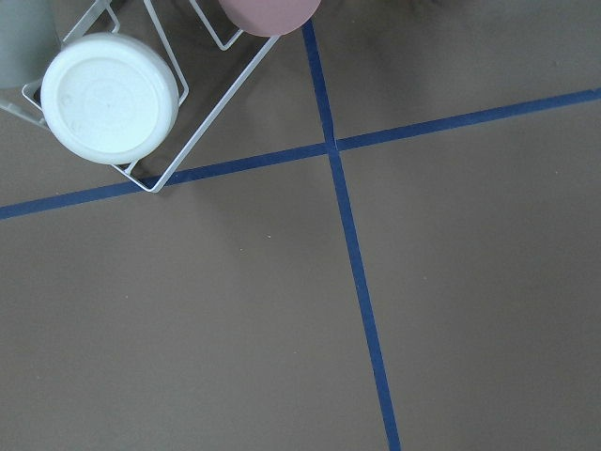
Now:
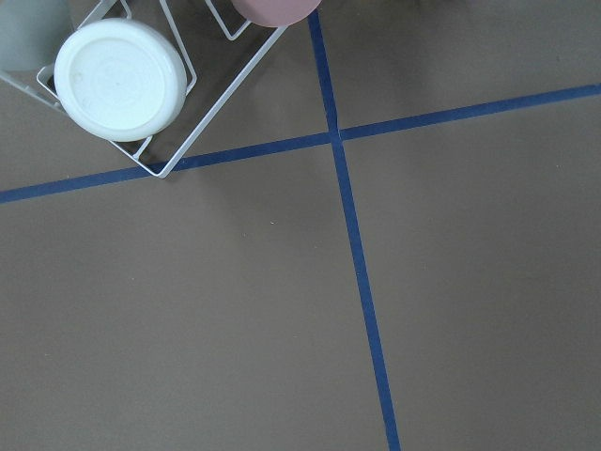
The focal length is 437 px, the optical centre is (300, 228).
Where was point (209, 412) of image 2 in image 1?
[209, 431]
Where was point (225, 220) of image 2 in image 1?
[221, 234]
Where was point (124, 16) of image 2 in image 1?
[112, 28]
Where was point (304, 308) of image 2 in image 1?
[304, 323]
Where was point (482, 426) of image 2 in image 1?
[485, 437]
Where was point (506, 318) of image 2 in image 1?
[508, 327]
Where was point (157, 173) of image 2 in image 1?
[149, 188]
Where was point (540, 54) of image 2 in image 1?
[537, 59]
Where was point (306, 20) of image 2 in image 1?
[300, 28]
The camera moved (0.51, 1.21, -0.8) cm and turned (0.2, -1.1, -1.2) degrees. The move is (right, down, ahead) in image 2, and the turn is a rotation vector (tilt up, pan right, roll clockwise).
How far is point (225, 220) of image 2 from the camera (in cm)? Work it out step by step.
In image 1: (221, 234)
Lens distortion: small
Corrected for the turn = (221, 234) rotated by (-0.2, 1.1, 1.2) degrees = (230, 234)
Shift in y = 234 - 220 = 14 px
Pixels from centre = 234 - 228 = 6 px
Depth = (focal length · move down - pixels from centre · move ahead) / shift = (437 · 1.21 - 6 · (-0.8)) / 14 = (528.77 - (-4.8)) / 14 = 533.57 / 14 = 38.1 cm
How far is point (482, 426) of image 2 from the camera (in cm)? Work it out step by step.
In image 1: (485, 437)
Lens distortion: small
Corrected for the turn = (485, 437) rotated by (-0.2, 1.1, 1.2) degrees = (491, 445)
Shift in y = 445 - 426 = 19 px
Pixels from centre = 445 - 228 = 217 px
Depth = (focal length · move down - pixels from centre · move ahead) / shift = (437 · 1.21 - 217 · (-0.8)) / 19 = (528.77 - (-173.6)) / 19 = 702.37 / 19 = 37.0 cm
